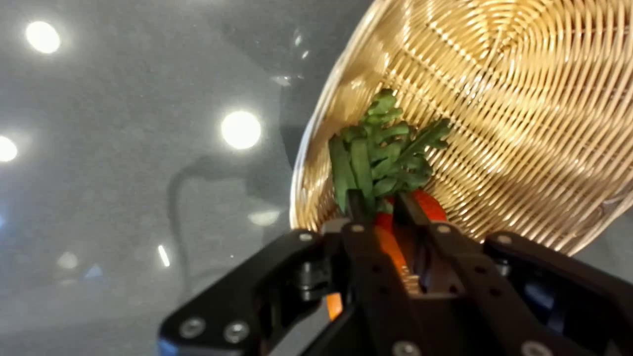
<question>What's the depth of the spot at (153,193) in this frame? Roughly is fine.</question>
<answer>239 millimetres.</answer>
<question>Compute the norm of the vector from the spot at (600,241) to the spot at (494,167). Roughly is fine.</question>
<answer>111 millimetres.</answer>
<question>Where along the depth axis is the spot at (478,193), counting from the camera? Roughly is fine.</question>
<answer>235 millimetres.</answer>
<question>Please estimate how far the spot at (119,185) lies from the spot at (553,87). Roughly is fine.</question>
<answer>270 millimetres.</answer>
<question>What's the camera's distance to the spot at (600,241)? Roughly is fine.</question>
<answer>261 millimetres.</answer>
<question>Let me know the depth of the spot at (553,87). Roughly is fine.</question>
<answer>205 millimetres.</answer>
